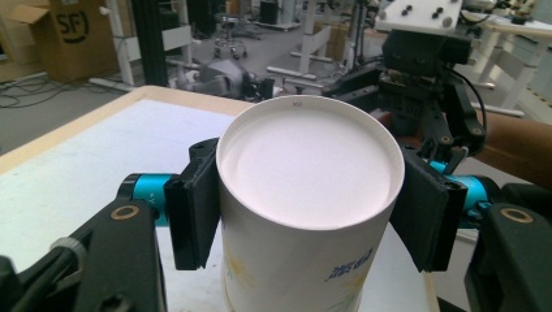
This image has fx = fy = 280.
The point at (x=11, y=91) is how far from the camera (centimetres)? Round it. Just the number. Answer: 198
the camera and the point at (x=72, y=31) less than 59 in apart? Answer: No.
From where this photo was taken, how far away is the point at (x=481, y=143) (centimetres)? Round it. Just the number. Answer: 19
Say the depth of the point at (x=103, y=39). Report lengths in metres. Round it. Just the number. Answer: 2.27
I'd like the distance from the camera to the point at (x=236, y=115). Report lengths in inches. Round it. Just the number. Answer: 22
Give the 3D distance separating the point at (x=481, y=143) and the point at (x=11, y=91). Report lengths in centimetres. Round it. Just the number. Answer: 273
